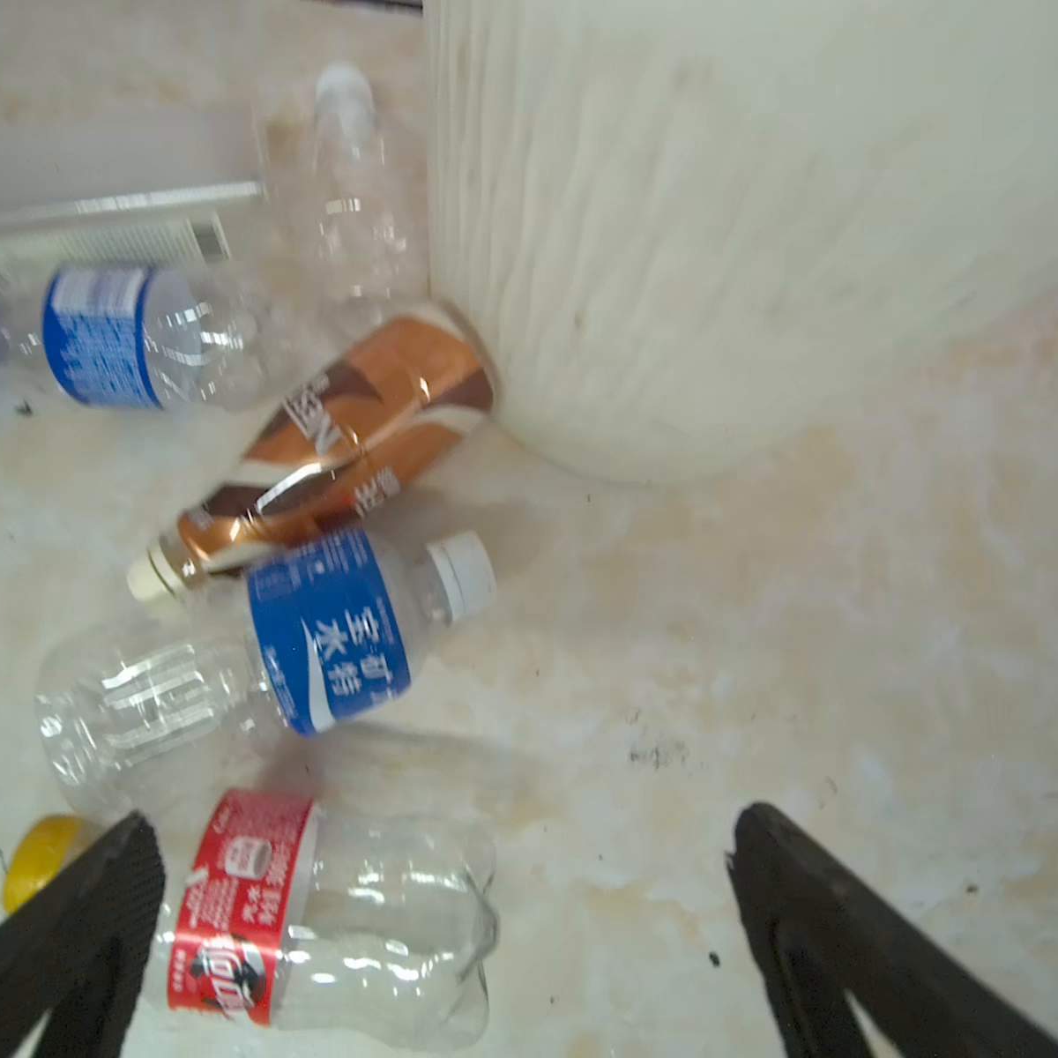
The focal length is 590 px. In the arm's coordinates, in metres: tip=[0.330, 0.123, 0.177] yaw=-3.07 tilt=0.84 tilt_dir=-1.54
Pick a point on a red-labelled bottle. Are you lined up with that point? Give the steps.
Red-labelled bottle: pixel (338, 918)
Spot straight below the gripper: (420, 783)
Offset right in the picture ≈ -0.025 m
Offset up in the picture ≈ -0.033 m
Picture right, in the arm's axes = (cos(yaw), sin(yaw)) = (cos(-3.07), sin(-3.07)) = (-0.997, -0.072)
Picture up, in the arm's axes = (-sin(yaw), cos(yaw)) = (0.072, -0.997)
Move = offset right × picture right + offset up × picture up = -0.025 × (-0.997, -0.072) + (-0.033) × (0.072, -0.997) = (0.023, 0.035) m
Goal = tip + move = (0.330, 0.123) + (0.023, 0.035) = (0.353, 0.158) m
Distance to move = √(0.023² + 0.035²) = 0.042 m
Lined up (within 0.02 m)? 0.042 ≥ 0.02, so no
